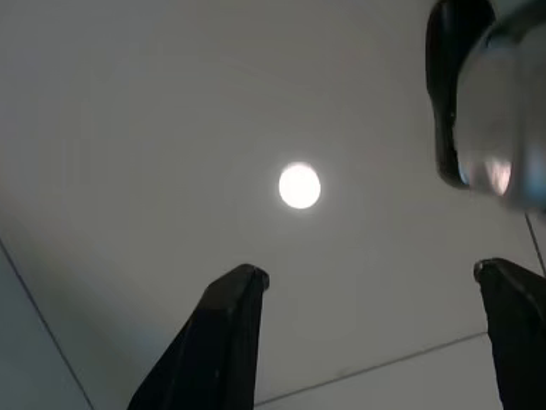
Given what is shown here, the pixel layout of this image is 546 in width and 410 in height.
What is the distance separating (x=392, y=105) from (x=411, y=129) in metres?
0.03

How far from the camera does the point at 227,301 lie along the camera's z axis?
0.09m

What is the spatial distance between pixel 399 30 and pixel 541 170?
411mm

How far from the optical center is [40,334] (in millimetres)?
763

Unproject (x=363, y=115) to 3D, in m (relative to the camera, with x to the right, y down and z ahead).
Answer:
(0.097, -0.094, 0.611)

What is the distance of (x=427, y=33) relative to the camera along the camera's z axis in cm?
55.1

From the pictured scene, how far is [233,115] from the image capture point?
63.2 cm

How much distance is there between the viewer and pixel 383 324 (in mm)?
673

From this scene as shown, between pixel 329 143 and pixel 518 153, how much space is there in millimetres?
405

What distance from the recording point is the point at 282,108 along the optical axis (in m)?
0.62

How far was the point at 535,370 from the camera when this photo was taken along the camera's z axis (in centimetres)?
8.0

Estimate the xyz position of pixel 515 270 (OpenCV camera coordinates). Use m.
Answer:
(0.041, 0.011, 0.095)

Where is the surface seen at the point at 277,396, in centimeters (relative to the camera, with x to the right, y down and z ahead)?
(0.6, 23.8, 72.4)

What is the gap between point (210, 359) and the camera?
78 mm

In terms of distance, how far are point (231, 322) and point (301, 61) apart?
1.793 feet

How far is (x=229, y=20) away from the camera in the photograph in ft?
1.98

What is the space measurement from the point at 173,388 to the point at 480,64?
0.26 meters

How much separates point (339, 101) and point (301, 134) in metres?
0.05
